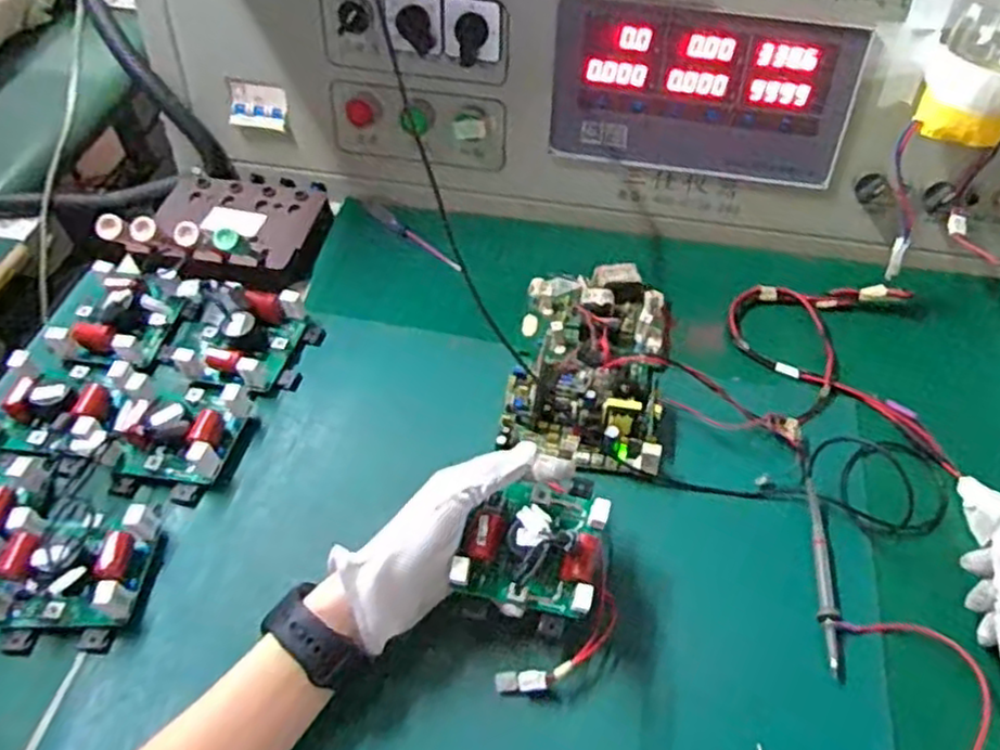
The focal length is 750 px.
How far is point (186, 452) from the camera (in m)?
0.527
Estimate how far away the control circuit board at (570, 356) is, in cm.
60.5
